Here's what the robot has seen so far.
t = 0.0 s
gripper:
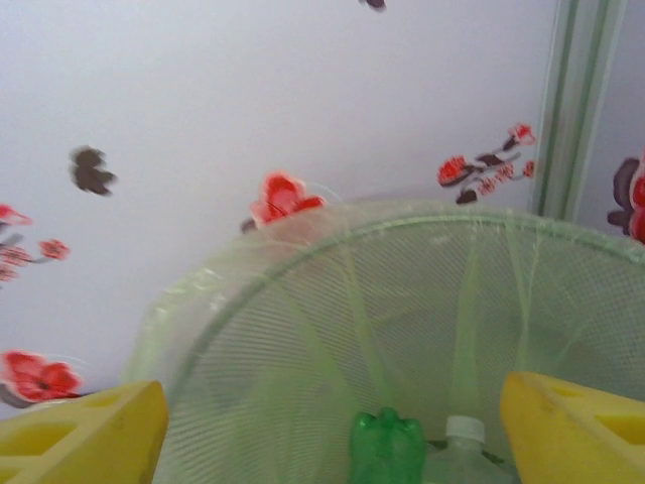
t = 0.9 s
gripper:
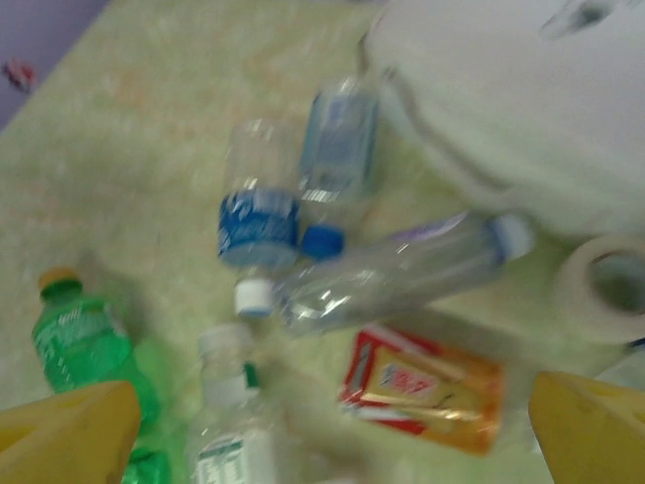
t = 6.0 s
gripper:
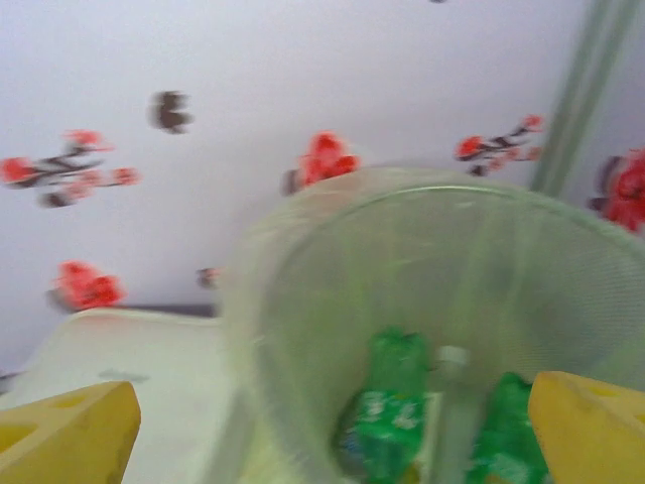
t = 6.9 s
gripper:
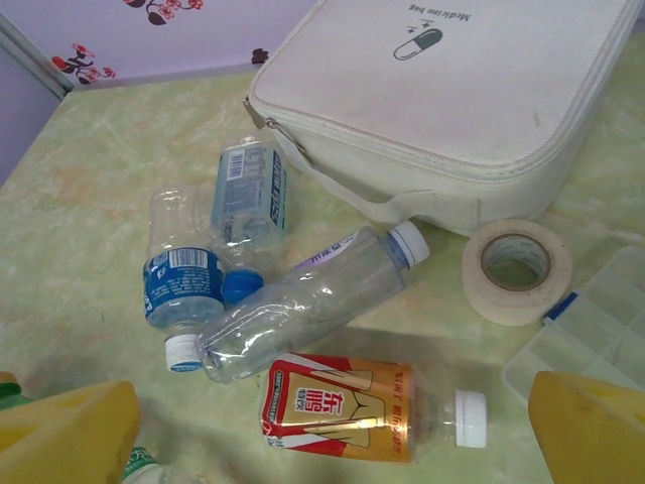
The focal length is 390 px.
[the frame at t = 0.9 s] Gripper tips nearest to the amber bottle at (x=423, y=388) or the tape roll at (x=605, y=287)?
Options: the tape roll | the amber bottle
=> the amber bottle
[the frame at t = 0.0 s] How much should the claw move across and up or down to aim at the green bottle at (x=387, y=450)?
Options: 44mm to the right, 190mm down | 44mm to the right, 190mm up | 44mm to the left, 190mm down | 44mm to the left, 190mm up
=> 44mm to the right, 190mm down
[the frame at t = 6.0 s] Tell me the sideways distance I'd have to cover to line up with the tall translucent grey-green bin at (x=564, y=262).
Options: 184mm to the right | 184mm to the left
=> 184mm to the right
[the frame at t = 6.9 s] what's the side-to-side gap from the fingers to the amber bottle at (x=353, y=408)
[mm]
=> 14mm to the right.
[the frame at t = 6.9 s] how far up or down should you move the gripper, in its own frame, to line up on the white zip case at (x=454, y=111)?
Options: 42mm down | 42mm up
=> 42mm up
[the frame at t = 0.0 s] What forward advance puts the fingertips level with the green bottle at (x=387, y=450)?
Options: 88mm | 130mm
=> 130mm
